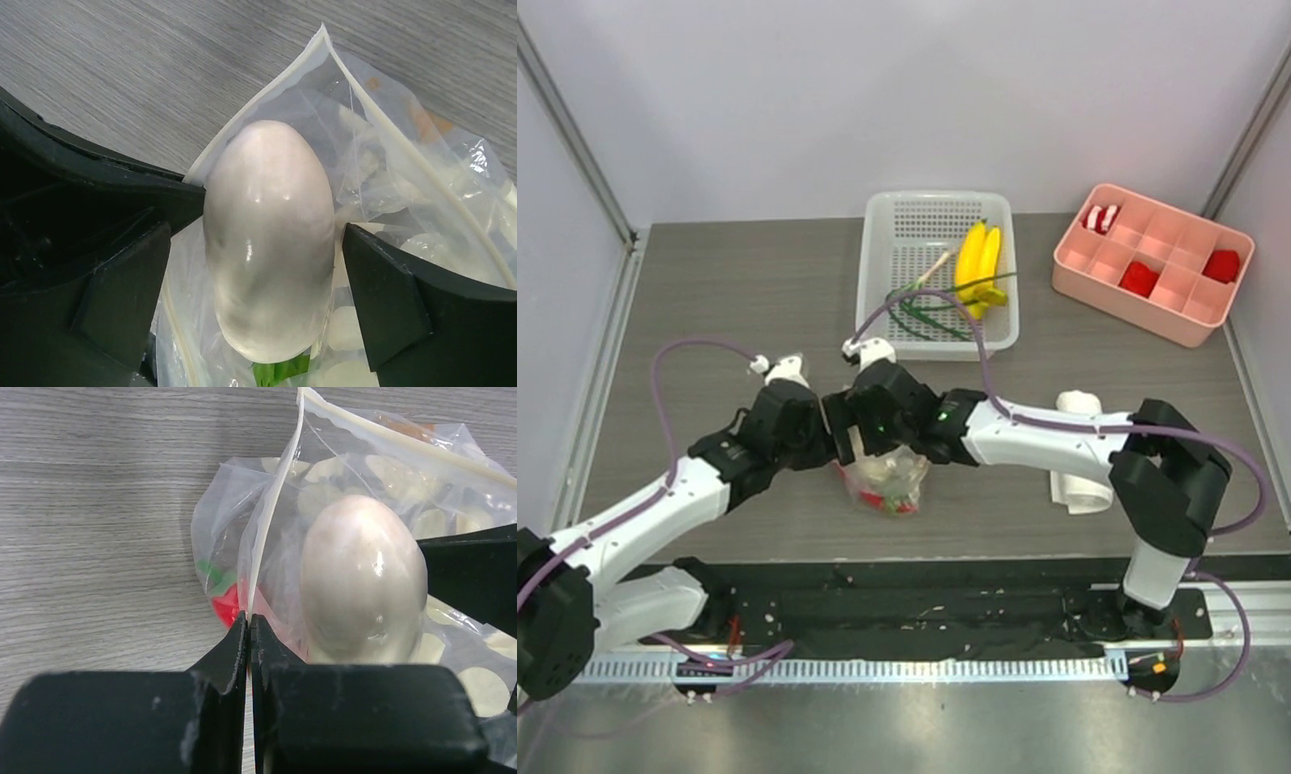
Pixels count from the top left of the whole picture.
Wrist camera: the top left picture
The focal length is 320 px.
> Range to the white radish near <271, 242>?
Roughly 4.8 in.
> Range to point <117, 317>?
Roughly 3.8 in.
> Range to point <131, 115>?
Roughly 10.1 in.
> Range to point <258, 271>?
Roughly 4.9 in.
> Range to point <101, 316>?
Roughly 3.4 in.
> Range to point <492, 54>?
Roughly 7.3 in.
